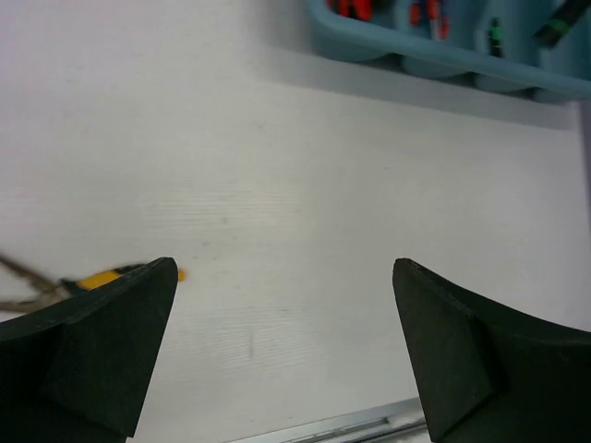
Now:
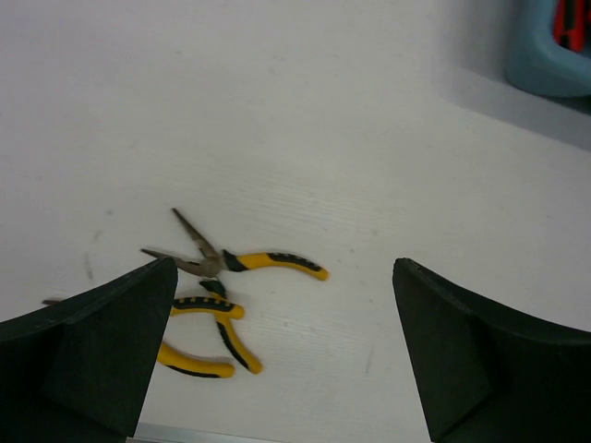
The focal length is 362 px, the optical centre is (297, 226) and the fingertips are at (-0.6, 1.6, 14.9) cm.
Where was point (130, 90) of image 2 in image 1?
out of view
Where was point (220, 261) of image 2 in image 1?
[58, 292]
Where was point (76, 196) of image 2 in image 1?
out of view
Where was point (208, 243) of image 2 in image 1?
[39, 277]
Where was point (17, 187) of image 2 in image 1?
out of view
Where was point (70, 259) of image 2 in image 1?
out of view
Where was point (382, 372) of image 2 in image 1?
[267, 351]
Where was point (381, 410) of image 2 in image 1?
[275, 387]
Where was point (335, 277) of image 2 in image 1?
[195, 274]
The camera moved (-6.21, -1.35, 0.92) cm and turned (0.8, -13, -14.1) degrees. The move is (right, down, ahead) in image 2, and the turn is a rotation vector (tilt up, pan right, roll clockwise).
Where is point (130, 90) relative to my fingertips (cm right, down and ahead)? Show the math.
In image 1: out of view, so can't triangulate
Estimated depth ≈ 30.8 cm
Right of the camera ≈ -14.4 cm
Down from the camera ≈ -11.7 cm
From the fingertips = (right, down, depth) - fingertips = (-14.4, -11.7, 30.8) - (-0.6, 1.6, 14.9) = (-13.8, -13.3, 15.9) cm
Between the fingers? no
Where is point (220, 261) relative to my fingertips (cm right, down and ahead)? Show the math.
In image 1: (58, 292)
Lens distortion: small
Without the rotation = (58, 292) rotated by (-0.8, 13, 14.1) degrees = (153, 245)
Disparity in x = 153 - 220 = -67 px
Pixels from centre = 153 - 297 = -144 px
Depth = (focal length × move right - pixels from centre × move ahead) / disparity = (362 × (-6.21) - (-144) × 0.92) / (-67) = (-2248.02 - (-132.48)) / (-67) = -2115.54 / (-67) = 31.6 cm
Right of the camera = (x - centre x) × depth / focal length = (220 - 297) × 31.6 / 362 = -6.7 cm
Down from the camera = (y - centre y) × depth / focal length = (261 - 226) × 31.6 / 362 = 3.1 cm
From the fingertips = (right, down, depth) - fingertips = (-6.7, 3.1, 31.6) - (-0.6, 1.6, 14.9) = (-6.1, 1.5, 16.7) cm
Between the fingers? no
